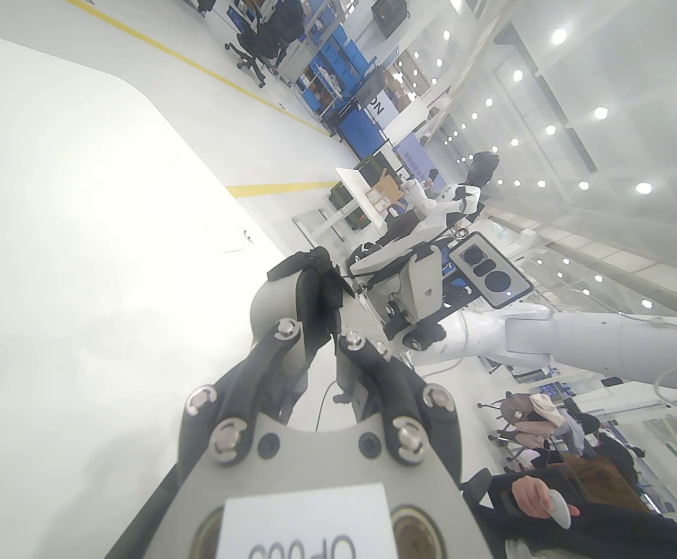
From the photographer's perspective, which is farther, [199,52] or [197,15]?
[197,15]

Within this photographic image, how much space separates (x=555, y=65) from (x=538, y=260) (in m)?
3.546

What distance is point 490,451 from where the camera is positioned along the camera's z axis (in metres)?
2.748

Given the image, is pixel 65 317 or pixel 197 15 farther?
pixel 197 15

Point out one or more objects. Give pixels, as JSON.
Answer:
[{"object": "small dark strand", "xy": [247, 238]}]

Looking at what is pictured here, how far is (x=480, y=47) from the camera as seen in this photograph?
4.596 metres

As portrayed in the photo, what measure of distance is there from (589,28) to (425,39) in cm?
293.4

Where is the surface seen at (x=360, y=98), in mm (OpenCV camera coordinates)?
(739, -3733, 4928)

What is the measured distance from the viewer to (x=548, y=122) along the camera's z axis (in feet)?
14.585

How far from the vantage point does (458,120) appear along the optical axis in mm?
5630

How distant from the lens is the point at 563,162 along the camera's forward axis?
4.576 metres

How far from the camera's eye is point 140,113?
0.481m

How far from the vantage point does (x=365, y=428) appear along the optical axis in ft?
0.213

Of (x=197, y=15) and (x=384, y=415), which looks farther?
(x=197, y=15)

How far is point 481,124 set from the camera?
551.8 cm

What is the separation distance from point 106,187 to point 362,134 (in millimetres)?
5761

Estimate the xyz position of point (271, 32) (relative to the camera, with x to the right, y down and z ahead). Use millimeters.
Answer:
(-716, -3242, 3123)

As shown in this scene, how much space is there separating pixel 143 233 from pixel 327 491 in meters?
0.421
